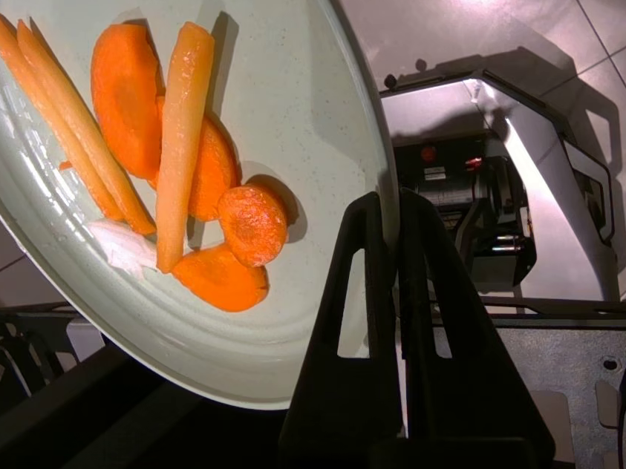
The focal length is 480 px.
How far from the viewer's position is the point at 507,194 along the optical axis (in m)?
0.84

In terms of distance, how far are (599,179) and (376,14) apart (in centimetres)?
59.6

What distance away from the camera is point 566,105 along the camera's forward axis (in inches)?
38.41

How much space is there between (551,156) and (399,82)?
1.411ft

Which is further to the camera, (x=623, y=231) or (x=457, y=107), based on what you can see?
(x=623, y=231)

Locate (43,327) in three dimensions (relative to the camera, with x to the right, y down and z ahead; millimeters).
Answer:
(-298, 103, 555)

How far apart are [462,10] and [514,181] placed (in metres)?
0.41

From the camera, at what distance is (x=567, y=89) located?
95.9 centimetres

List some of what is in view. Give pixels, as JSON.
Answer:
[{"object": "mint-green dish", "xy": [289, 83]}, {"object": "scraps", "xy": [171, 165]}]

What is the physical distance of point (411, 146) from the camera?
884 mm

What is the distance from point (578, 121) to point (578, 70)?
110 millimetres

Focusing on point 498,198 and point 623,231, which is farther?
point 623,231

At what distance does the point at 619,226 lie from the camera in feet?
3.44

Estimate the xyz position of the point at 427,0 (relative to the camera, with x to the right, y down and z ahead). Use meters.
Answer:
(0.246, -0.504, 0.999)

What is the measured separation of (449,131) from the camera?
84.4 cm

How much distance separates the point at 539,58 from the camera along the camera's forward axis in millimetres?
953

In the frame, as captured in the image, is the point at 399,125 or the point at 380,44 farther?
the point at 380,44

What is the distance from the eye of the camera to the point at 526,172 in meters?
0.81
